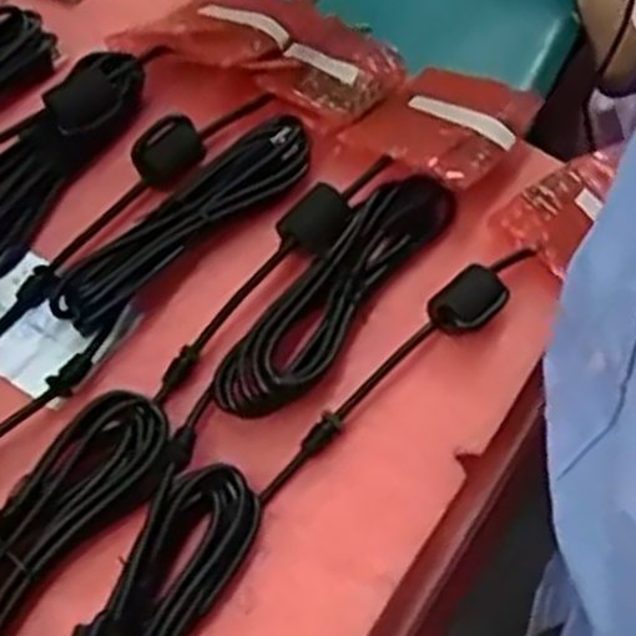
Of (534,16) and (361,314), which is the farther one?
(534,16)

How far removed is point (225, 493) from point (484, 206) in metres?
0.210

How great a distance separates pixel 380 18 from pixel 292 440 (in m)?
0.612

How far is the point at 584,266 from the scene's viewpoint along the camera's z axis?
0.327 m

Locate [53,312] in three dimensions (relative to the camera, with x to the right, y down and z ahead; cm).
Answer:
(-11.4, -0.2, 41.5)

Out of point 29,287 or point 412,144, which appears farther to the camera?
point 412,144

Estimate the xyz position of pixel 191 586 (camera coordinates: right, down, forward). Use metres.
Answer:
(-0.045, 0.096, 0.344)

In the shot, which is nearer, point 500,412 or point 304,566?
point 304,566

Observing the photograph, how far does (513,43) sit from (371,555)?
71.4 cm

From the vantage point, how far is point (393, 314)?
0.442 m

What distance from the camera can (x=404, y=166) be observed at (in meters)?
0.476

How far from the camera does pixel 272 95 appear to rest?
498 mm

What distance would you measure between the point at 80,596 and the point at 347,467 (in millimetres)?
115

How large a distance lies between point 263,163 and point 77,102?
9.1 centimetres

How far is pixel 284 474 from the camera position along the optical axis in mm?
387

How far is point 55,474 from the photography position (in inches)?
14.35

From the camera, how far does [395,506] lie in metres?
0.385

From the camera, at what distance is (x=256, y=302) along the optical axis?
16.96 inches

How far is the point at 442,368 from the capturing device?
1.410ft

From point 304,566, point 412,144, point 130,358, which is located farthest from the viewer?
point 412,144

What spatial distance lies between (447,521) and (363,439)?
0.047m

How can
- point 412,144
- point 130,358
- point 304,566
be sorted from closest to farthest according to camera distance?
point 304,566 → point 130,358 → point 412,144

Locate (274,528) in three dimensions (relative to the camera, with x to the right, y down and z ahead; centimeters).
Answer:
(-1.7, 8.1, 37.4)
